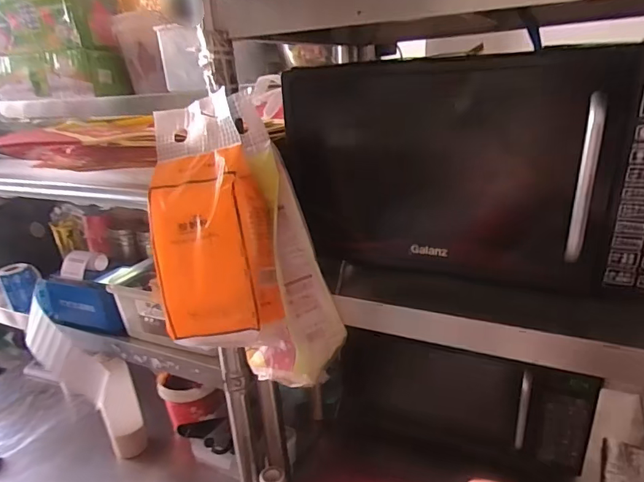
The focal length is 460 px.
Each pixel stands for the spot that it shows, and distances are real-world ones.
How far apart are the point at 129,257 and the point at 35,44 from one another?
0.646 metres

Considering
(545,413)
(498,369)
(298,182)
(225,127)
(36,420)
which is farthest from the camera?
(36,420)

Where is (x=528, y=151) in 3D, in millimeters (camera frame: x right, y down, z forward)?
(287, -123, 656)

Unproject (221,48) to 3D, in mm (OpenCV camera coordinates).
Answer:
(-117, -222, 556)

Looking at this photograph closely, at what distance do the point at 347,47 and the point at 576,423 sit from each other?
0.751 meters

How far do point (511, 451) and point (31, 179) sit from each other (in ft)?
3.068

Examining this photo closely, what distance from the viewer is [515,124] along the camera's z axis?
2.129ft

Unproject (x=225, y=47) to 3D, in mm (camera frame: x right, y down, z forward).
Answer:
(-112, -224, 559)

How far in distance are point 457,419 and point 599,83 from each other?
2.038 ft

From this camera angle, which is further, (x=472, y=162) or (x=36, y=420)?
(x=36, y=420)

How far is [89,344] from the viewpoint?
0.789 meters

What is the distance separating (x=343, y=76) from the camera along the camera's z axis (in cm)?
59.7

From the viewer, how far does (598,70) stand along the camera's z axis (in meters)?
0.606

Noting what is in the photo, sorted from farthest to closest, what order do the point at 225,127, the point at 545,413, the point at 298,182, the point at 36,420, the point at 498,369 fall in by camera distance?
the point at 36,420
the point at 498,369
the point at 545,413
the point at 298,182
the point at 225,127

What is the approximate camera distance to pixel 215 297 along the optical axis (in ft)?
1.728

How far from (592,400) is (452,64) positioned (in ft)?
1.890

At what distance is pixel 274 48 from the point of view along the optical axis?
0.990 metres

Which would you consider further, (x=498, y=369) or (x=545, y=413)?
(x=498, y=369)

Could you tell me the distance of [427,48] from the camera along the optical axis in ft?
2.867

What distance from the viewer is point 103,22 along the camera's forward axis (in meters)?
1.188

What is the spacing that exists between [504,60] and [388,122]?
0.168 m

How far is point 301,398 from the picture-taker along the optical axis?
0.949 m

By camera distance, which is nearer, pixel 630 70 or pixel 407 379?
pixel 630 70
